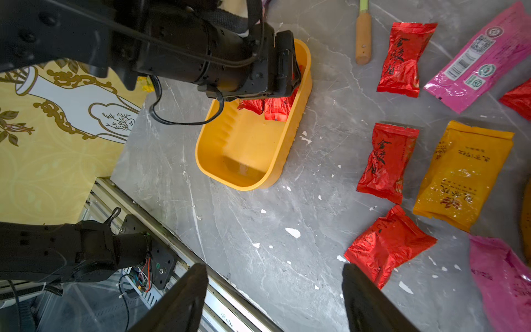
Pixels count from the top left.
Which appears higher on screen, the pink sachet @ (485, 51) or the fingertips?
The pink sachet @ (485, 51) is higher in the photo.
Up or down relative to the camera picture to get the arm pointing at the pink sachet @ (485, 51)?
Head up to aim at the pink sachet @ (485, 51).
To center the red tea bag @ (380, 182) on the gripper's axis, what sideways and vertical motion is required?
To center the red tea bag @ (380, 182) on the tool axis, the gripper moves 145 mm right and 40 mm down.
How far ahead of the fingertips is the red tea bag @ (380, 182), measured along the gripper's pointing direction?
Close to 152 mm.
